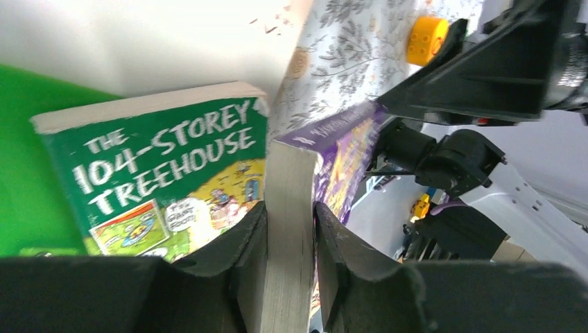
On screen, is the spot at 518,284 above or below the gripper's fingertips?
below
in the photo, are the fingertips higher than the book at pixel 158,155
no
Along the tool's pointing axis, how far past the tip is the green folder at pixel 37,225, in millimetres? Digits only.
10
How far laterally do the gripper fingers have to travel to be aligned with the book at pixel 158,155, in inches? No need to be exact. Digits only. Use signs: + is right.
-3
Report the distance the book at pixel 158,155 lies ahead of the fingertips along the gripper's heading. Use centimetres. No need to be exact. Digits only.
4
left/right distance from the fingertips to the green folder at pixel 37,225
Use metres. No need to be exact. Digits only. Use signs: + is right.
-0.16
